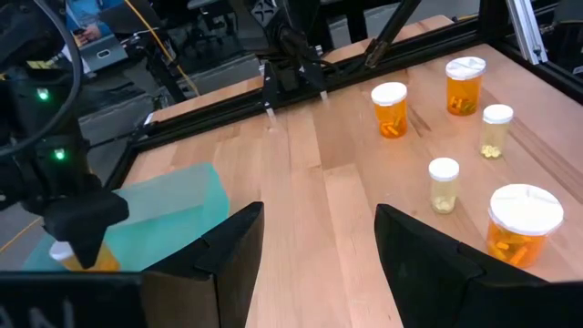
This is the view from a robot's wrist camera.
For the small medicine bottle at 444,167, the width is 2.3 cm.
